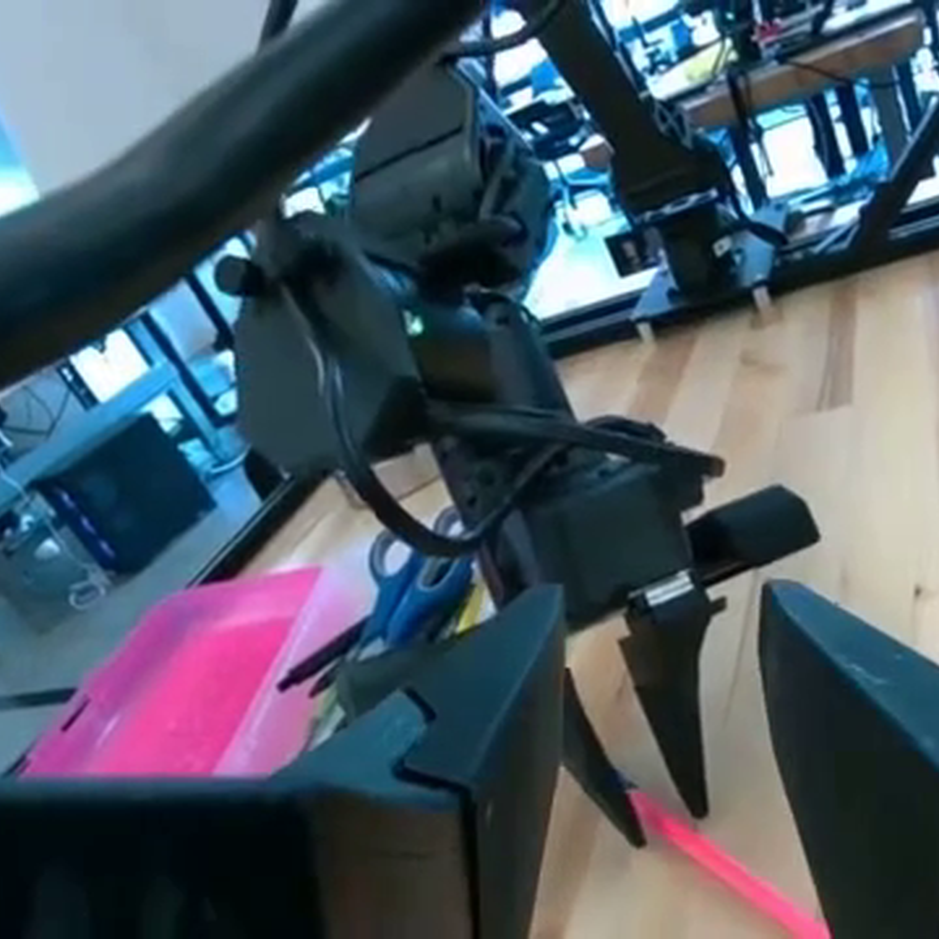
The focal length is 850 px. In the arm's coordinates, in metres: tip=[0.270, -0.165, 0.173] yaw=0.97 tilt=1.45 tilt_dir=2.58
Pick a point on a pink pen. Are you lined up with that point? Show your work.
Pink pen: at (692, 843)
Where the gripper would land if lowered vertically: below the picture
Gap right in the picture ≈ -0.039 m
Gap up in the picture ≈ 0.120 m
Picture right, in the arm's axes = (cos(yaw), sin(yaw)) = (cos(0.97), sin(0.97)) = (0.565, 0.825)
Picture up, in the arm's axes = (-sin(yaw), cos(yaw)) = (-0.825, 0.565)
Move = gap right * picture right + gap up * picture up = -0.039 * (0.565, 0.825) + 0.120 * (-0.825, 0.565) = (-0.121, 0.036) m
New position = tip + move = (0.270, -0.165) + (-0.121, 0.036) = (0.149, -0.129) m
Distance to move = sqrt((-0.121)^2 + 0.036^2) = 0.126 m
Lined up (within 0.02 m)? 0.126 >= 0.02, so no
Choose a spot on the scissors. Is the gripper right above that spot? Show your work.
Scissors: at (423, 588)
Where the gripper would land if lowered vertically: below the picture
Gap right in the picture ≈ -0.166 m
Gap up in the picture ≈ 0.300 m
Picture right, in the arm's axes = (cos(yaw), sin(yaw)) = (cos(0.97), sin(0.97)) = (0.565, 0.825)
Picture up, in the arm's axes = (-sin(yaw), cos(yaw)) = (-0.825, 0.565)
Move = gap right * picture right + gap up * picture up = -0.166 * (0.565, 0.825) + 0.300 * (-0.825, 0.565) = (-0.341, 0.033) m
New position = tip + move = (0.270, -0.165) + (-0.341, 0.033) = (-0.071, -0.132) m
Distance to move = sqrt((-0.341)^2 + 0.033^2) = 0.343 m
Lined up (within 0.02 m)? 0.343 >= 0.02, so no
